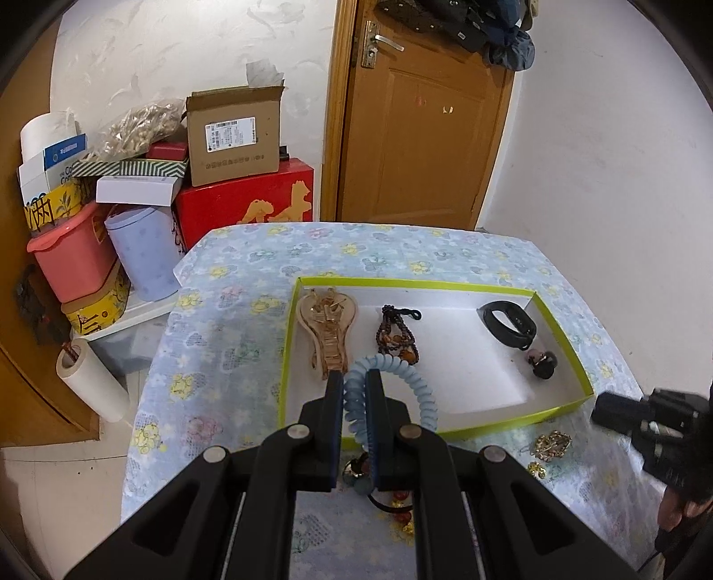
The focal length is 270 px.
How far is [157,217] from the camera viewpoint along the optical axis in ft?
1.65

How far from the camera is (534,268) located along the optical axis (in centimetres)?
38.9

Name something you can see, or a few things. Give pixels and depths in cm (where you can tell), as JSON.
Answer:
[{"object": "door", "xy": [424, 111], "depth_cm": 82.1}, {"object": "lime-rimmed white tray", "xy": [446, 430]}, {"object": "black band", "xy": [508, 323]}, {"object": "black-pink tie", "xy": [542, 362]}, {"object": "pale blue spiral hair tie", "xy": [415, 395]}]

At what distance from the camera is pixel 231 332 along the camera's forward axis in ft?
0.79

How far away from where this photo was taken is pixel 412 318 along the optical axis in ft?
0.89

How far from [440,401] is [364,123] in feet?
2.95

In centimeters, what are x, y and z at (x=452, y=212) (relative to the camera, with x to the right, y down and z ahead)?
(50.2, -47.5, 126.8)

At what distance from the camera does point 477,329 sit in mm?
270

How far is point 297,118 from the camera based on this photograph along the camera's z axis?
0.71m

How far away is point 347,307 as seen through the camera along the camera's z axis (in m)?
0.21

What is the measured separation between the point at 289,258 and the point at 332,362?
184 millimetres

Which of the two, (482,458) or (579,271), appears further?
(579,271)

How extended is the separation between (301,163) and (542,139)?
44.51 inches

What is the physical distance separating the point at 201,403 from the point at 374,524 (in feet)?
0.51

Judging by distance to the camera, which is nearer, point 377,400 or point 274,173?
point 377,400

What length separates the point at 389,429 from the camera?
76 mm

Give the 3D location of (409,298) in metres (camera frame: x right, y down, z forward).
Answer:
(0.058, -0.008, 0.277)
